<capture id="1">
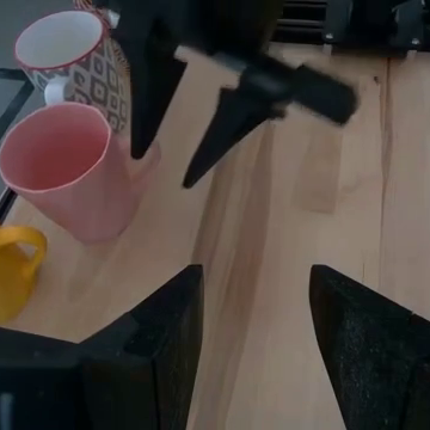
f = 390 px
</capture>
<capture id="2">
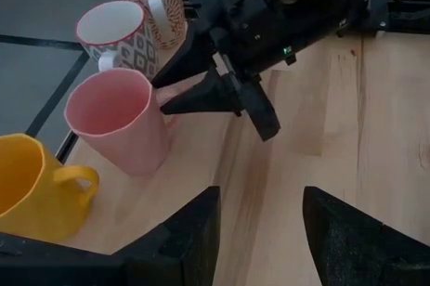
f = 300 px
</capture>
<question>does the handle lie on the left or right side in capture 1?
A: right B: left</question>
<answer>B</answer>
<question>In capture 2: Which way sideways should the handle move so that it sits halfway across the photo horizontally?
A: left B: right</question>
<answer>B</answer>
